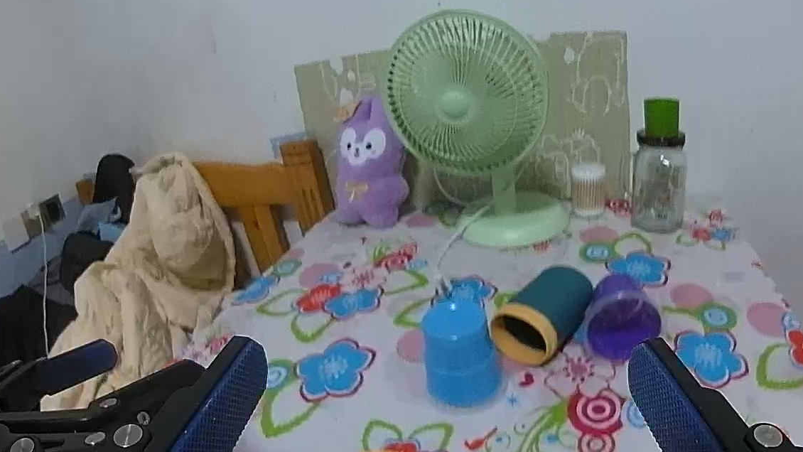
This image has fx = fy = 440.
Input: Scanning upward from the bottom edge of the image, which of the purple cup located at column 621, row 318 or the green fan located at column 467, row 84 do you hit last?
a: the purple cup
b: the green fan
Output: b
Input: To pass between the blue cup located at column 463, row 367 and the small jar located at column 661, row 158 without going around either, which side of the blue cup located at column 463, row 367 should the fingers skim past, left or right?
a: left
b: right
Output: b
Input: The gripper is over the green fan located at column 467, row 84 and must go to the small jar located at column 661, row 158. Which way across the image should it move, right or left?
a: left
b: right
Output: b
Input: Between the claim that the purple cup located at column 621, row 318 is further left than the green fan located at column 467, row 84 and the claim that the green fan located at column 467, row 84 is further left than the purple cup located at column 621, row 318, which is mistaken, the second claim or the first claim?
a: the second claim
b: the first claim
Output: b
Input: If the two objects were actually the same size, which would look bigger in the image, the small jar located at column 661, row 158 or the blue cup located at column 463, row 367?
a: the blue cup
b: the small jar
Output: a
